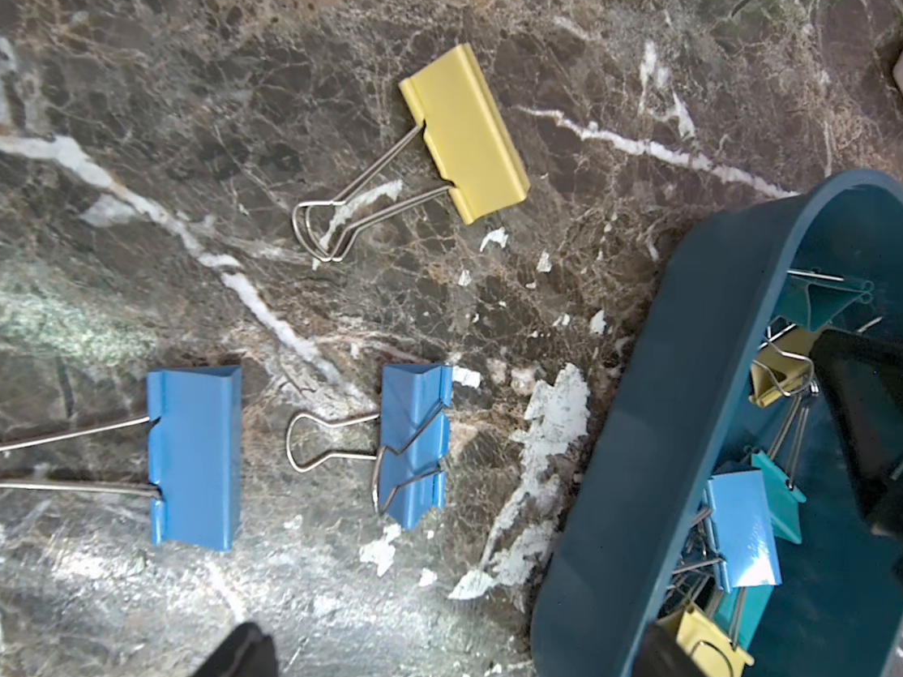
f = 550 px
If the camera photo were rotated 360 degrees, which side of the blue binder clip at <194, 397> would the yellow binder clip at <447, 96> appear on: left or right?
right
Supposing the image were spun a quarter turn twice, would the yellow binder clip at <447, 96> lie to the right or left of the blue binder clip at <194, 397>?
left
